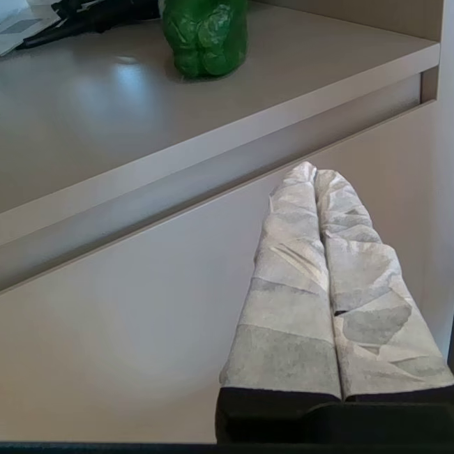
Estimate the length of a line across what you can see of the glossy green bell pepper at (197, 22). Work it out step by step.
True size ~ 6.6 cm
Opposite edges: (162, 24), (247, 21)
Size in pixels = sqrt((247 - 162)**2 + (24 - 21)**2) = 85 px
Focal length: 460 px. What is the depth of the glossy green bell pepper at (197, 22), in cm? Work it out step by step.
Depth = focal length * true size / size in pixels = 460 * 6.6 / 85 = 35.7 cm
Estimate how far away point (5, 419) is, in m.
0.306
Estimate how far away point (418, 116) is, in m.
0.397
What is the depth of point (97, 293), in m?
0.298
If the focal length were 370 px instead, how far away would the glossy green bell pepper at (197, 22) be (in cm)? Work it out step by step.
Depth = focal length * true size / size in pixels = 370 * 6.6 / 85 = 28.7 cm
